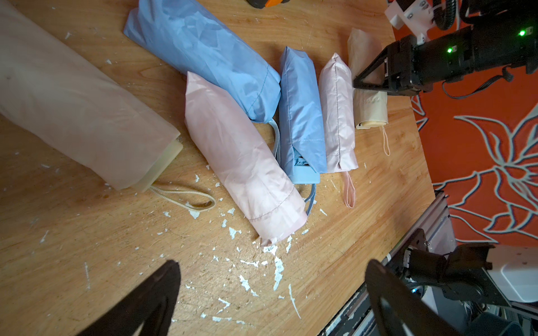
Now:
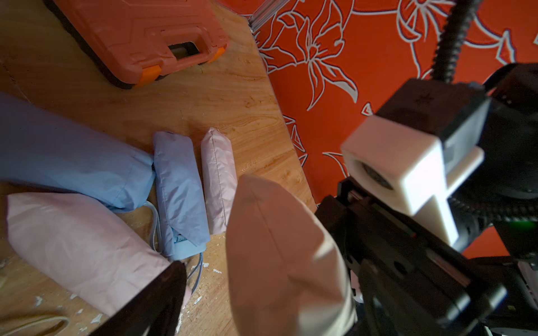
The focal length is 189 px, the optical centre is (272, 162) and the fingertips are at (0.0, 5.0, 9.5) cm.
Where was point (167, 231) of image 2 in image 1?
[289, 151]
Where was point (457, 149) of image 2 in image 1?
out of view
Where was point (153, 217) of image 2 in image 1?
[275, 138]
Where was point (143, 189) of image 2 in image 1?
[272, 103]
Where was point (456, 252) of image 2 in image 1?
out of view
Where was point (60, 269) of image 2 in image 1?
[215, 150]
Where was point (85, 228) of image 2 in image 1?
[233, 119]
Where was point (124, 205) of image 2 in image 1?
[256, 116]
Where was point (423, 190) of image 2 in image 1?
out of view
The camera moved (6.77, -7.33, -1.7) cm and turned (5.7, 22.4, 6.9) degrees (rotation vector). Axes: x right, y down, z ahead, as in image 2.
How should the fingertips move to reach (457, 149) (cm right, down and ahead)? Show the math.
In image 1: out of view, so can't triangulate
Depth ≈ 7.6 cm
Right of the camera = (x − centre x) × depth / focal length = (457 − 272) × 7.6 / 189 = 7.4 cm
Down from the camera = (y − centre y) × depth / focal length = (149 − 162) × 7.6 / 189 = -0.5 cm
Offset = (right, down, depth) − fingertips = (7.4, -0.5, 7.6) − (0.0, 5.0, 9.5) = (7.4, -5.5, -1.9) cm
Would closing now pinch that exact spot? no
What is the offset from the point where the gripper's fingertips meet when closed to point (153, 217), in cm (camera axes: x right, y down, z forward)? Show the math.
In image 1: (275, 138)
Lens distortion: small, but non-square pixels can throw off triangulation
Depth ≈ 26.5 cm
Right of the camera ≈ -16.6 cm
Down from the camera ≈ 7.2 cm
Offset = (right, down, depth) − fingertips = (-16.6, 7.2, 26.5) − (0.0, 5.0, 9.5) = (-16.6, 2.2, 17.0) cm
Would closing now pinch that exact spot? no
